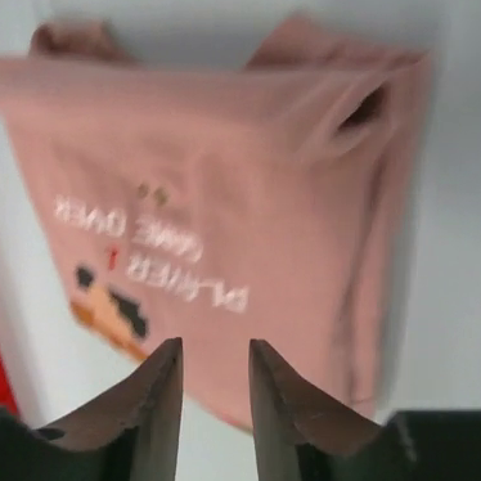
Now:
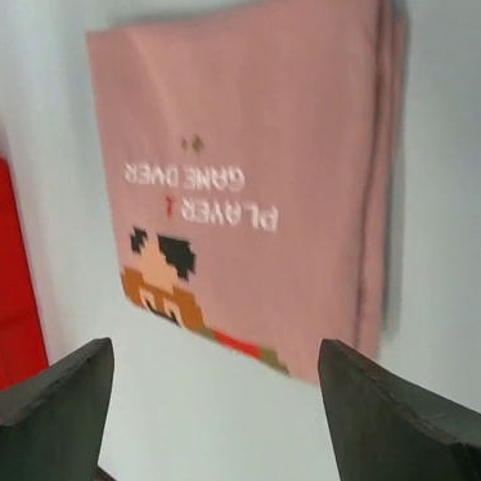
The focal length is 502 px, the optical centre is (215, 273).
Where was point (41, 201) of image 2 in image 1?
out of view
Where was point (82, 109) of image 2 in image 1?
hidden
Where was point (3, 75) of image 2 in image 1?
out of view
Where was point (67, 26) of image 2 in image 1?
out of view
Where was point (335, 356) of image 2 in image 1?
on the gripper
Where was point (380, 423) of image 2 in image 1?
on the gripper
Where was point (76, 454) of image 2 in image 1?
on the gripper
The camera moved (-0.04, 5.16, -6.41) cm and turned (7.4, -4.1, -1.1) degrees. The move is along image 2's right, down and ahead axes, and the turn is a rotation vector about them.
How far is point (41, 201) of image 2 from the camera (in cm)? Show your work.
Match in image 1: out of view, so can't triangulate
Depth: about 55.6 cm
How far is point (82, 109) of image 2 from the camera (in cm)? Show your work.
Match in image 1: hidden, so can't triangulate
Depth: about 44.9 cm
